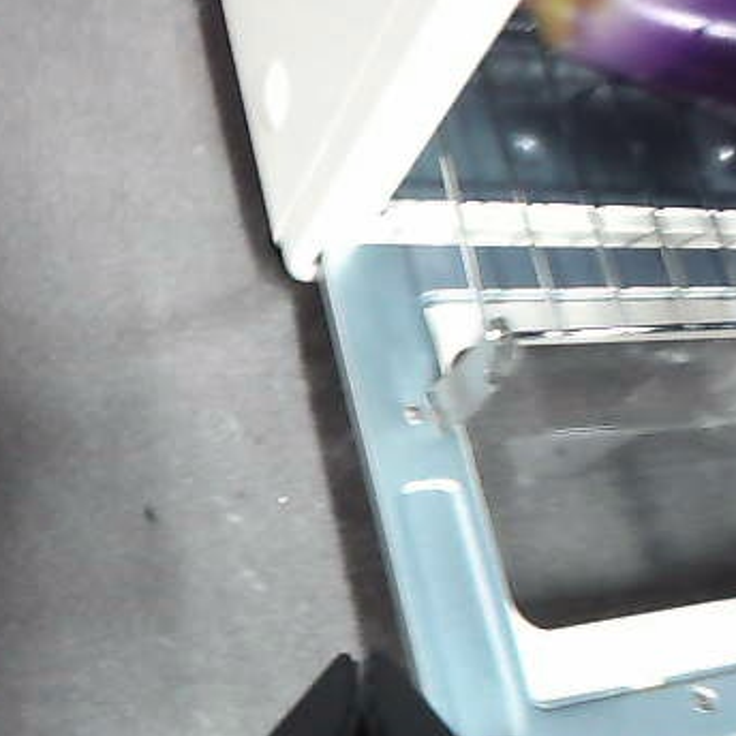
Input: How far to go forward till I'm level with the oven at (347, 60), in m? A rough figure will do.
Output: I'd say 0.16 m.
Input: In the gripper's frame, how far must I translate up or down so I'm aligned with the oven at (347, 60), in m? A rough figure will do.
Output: You'd move 0.08 m up.
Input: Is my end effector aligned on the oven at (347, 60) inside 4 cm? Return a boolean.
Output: false
